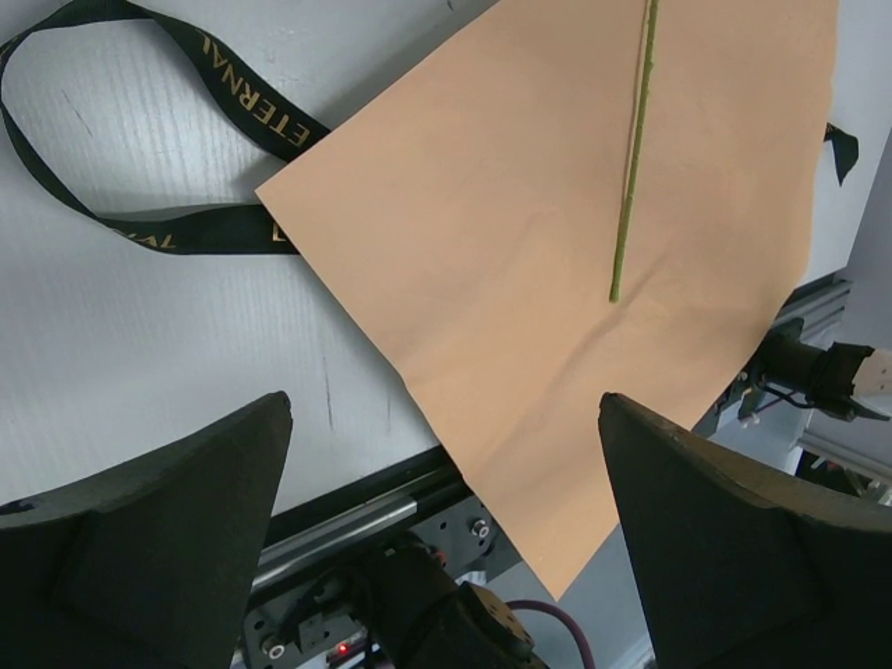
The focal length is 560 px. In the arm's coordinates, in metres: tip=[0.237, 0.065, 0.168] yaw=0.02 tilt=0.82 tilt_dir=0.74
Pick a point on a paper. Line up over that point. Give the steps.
Paper: at (453, 212)
Going straight down, the gripper lands at: (240, 282)
Offset right in the picture: about 0.120 m
Offset up in the picture: about 0.021 m
Picture right, in the arm's axes = (cos(yaw), sin(yaw)) = (cos(0.02), sin(0.02)) = (1.000, 0.020)
Picture up, in the arm's axes = (-sin(yaw), cos(yaw)) = (-0.020, 1.000)
Move = offset right * picture right + offset up * picture up = 0.120 * (1.000, 0.020) + 0.021 * (-0.020, 1.000) = (0.120, 0.023) m
Target = tip + move = (0.237, 0.065) + (0.120, 0.023) = (0.357, 0.088) m
Distance to move = sqrt(0.120^2 + 0.023^2) = 0.122 m
Already lined up (within 0.02 m)? 0.122 >= 0.02, so no
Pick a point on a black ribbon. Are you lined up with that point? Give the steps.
Black ribbon: at (273, 124)
Going straight down, the gripper lands at: (240, 282)
Offset right in the picture: about 0.022 m
Offset up in the picture: about 0.069 m
Picture right, in the arm's axes = (cos(yaw), sin(yaw)) = (cos(0.02), sin(0.02)) = (1.000, 0.020)
Picture up, in the arm's axes = (-sin(yaw), cos(yaw)) = (-0.020, 1.000)
Move = offset right * picture right + offset up * picture up = 0.022 * (1.000, 0.020) + 0.069 * (-0.020, 1.000) = (0.021, 0.069) m
Target = tip + move = (0.237, 0.065) + (0.021, 0.069) = (0.258, 0.134) m
Distance to move = sqrt(0.021^2 + 0.069^2) = 0.072 m
Lined up (within 0.02 m)? 0.072 >= 0.02, so no
